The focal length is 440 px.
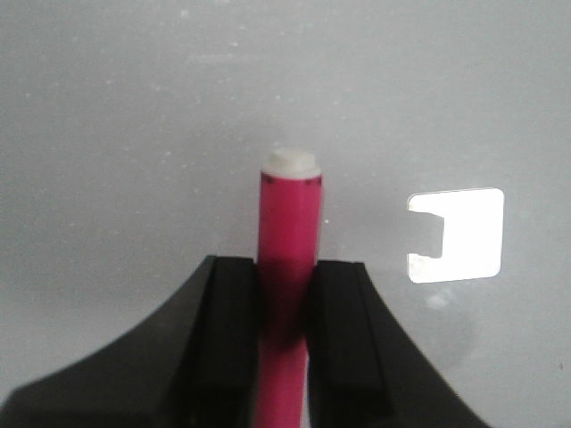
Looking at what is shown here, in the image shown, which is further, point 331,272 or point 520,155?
point 520,155

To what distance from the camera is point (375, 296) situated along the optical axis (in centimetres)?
9.9

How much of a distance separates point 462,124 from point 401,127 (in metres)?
0.019

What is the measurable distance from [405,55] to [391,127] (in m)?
0.021

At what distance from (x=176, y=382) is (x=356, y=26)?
0.106 meters

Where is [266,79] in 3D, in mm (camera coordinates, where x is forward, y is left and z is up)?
(131, 6, 34)

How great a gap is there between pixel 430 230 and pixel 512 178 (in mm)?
30

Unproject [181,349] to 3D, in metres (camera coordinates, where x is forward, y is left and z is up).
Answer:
(0.076, 0.018, -0.027)

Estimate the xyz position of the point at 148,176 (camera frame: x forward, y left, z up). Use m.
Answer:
(0.137, 0.043, 0.005)

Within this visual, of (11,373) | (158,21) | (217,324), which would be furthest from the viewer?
(11,373)

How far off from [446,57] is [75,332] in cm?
14.9

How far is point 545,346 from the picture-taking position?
156 mm

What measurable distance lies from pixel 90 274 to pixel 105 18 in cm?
7.9

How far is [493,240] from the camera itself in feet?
0.478

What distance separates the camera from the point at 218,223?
141 millimetres

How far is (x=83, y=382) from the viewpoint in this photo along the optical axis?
0.221ft

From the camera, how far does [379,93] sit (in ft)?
0.437

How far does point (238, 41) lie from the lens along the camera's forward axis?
0.129 meters

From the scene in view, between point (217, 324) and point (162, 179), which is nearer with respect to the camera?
point (217, 324)

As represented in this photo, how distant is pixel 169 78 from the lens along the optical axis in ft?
0.427

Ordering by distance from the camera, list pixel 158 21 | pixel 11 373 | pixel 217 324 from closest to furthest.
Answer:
pixel 217 324, pixel 158 21, pixel 11 373

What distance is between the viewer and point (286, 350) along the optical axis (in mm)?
109

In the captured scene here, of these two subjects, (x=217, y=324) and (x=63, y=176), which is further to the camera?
(x=63, y=176)
